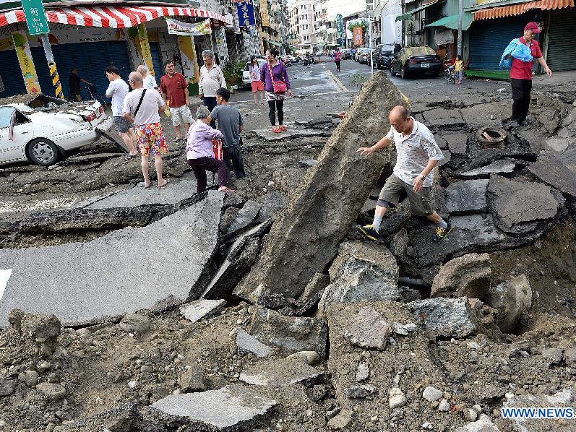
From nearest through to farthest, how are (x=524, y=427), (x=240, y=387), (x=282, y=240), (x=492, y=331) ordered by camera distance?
(x=524, y=427)
(x=240, y=387)
(x=492, y=331)
(x=282, y=240)

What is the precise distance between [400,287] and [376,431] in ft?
6.39

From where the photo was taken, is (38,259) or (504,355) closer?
(504,355)

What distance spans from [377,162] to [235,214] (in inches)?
73.5

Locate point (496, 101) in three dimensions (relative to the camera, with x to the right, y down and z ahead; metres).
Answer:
(5.33, -2.92, 11.05)

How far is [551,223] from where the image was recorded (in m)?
4.90

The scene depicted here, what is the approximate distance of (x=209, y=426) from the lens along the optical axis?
266 cm

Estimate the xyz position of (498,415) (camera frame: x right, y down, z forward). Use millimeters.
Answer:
(1281, 1213, 2637)

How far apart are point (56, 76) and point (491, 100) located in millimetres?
12888

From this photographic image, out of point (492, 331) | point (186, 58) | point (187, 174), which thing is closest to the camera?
point (492, 331)

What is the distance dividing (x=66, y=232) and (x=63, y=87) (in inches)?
586

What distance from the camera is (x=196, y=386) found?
3.10 metres

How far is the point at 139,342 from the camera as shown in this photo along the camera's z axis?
380 centimetres

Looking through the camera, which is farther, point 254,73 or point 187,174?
point 254,73

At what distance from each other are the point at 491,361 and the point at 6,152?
32.5 ft

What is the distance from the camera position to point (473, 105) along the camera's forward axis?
10.7m

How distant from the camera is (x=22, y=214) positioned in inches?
247

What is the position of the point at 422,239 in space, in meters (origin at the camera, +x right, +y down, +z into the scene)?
(1.55, 0.27, 4.99)

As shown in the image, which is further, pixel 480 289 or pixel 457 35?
pixel 457 35

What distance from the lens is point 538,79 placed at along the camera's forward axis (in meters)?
16.2

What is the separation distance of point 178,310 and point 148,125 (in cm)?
350

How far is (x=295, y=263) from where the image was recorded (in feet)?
15.4

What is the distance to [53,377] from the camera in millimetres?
3296
